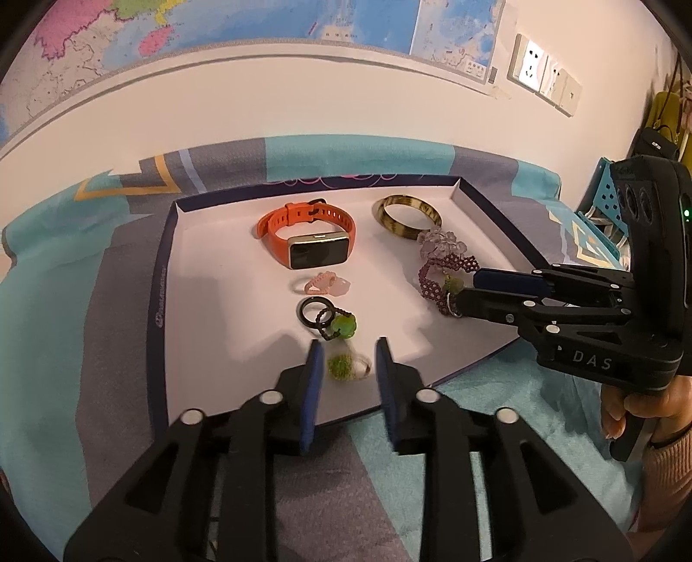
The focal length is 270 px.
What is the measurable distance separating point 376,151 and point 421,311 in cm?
20.8

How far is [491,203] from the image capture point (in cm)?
24.4

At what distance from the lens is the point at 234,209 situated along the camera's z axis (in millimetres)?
204

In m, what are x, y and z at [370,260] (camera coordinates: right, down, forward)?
(0.017, -0.014, 0.200)

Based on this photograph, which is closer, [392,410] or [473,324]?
[392,410]

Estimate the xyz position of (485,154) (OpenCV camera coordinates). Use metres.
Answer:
(0.219, -0.199, 0.350)

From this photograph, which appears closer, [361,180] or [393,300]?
[393,300]

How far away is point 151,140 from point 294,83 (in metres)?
0.165

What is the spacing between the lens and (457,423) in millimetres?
64

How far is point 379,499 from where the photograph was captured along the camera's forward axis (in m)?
0.096

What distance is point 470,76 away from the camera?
25.4cm

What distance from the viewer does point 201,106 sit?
198 mm

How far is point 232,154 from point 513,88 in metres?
0.418

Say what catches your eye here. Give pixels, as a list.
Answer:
- small fuzzy green ring (346, 367)

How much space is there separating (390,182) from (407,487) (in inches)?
9.77

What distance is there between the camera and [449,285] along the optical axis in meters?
0.181

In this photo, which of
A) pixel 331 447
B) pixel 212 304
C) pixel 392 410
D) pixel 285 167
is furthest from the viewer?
pixel 285 167

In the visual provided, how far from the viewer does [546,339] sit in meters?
0.093
